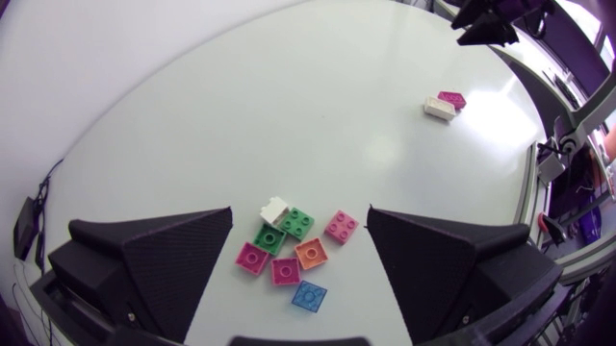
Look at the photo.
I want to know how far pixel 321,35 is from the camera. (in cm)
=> Around 52.7 cm.
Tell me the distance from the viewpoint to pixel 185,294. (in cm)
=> That's 6.1 cm.
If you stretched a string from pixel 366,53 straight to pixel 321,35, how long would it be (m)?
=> I get 0.138 m.
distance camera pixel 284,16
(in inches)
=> 24.0 in.
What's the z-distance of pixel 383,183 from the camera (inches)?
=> It's 11.8 in away.
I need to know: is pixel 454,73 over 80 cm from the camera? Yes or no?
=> no
